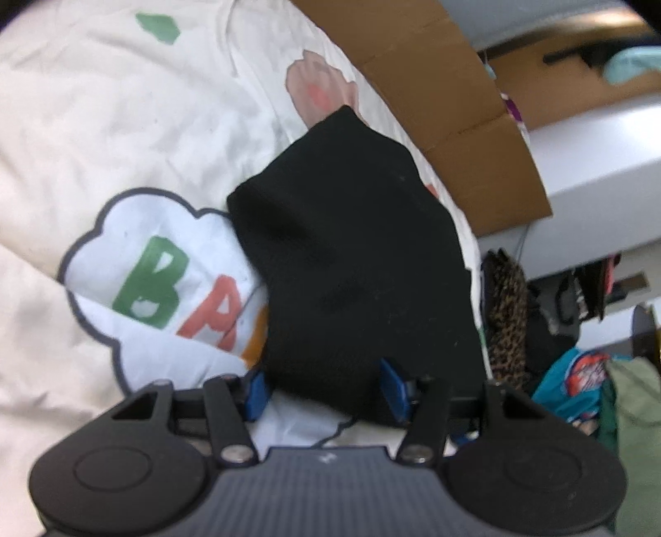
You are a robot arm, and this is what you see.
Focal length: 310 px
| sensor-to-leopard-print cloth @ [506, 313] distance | 18.0 in |
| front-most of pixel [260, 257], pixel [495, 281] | pixel [260, 257] |
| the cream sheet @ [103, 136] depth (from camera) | 4.0 in |
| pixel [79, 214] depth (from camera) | 3.5 in |
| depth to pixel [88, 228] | 3.6 in |
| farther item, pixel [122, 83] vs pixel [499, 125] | pixel [499, 125] |
